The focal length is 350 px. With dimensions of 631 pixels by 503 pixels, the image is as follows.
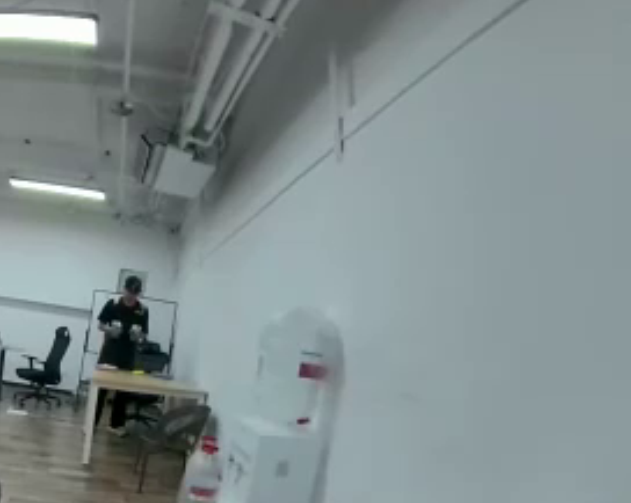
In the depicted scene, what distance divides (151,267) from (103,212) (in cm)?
110.9

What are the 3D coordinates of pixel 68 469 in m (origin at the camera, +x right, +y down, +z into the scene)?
(-1.735, 1.607, 1.793)

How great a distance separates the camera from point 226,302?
2.77m

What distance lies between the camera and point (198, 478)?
1761mm

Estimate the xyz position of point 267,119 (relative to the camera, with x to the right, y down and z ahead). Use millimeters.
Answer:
(-318, -1031, 2794)

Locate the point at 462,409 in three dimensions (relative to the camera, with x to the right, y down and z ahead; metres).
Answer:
(0.407, 0.380, 0.900)

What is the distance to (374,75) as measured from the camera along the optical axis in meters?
1.67

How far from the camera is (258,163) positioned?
2781mm

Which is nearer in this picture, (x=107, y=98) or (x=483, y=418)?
(x=483, y=418)

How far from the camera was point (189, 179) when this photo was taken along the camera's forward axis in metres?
3.41

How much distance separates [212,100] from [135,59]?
42.87 inches

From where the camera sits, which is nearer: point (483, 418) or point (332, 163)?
point (483, 418)

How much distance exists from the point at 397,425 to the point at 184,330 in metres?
3.30

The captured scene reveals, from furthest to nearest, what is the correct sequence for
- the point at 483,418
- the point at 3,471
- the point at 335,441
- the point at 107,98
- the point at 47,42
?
the point at 107,98 → the point at 47,42 → the point at 3,471 → the point at 335,441 → the point at 483,418

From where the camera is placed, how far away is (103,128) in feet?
11.11

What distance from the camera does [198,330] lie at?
328.8 centimetres

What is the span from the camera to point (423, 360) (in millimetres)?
1072

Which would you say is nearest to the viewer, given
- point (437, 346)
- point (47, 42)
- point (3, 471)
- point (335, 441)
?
point (437, 346)

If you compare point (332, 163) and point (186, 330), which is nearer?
point (332, 163)

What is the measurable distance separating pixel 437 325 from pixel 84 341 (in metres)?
4.43

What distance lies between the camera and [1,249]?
141.04 inches

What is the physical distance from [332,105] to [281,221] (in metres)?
0.71

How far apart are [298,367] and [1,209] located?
5012 mm
